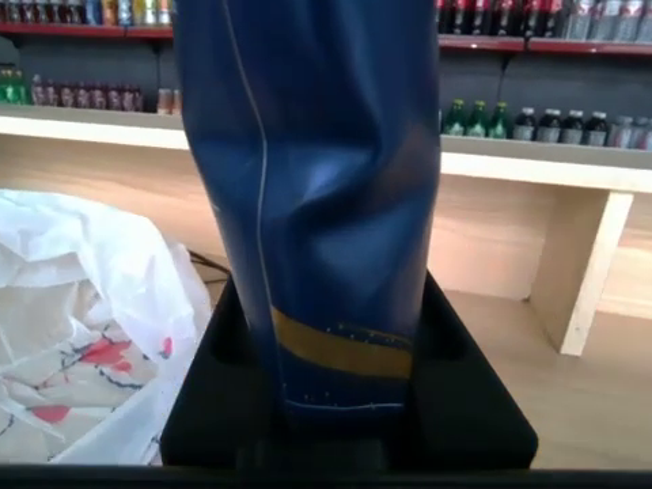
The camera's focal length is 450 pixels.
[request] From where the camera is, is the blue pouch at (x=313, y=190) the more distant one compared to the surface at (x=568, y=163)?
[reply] no
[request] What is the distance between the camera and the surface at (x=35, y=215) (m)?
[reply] 0.377
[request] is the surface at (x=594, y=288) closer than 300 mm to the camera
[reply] no
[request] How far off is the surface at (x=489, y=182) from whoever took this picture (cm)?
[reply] 48.4
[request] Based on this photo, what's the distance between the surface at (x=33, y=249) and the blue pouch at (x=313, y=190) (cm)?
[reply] 42.8
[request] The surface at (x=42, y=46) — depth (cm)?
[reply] 176.7
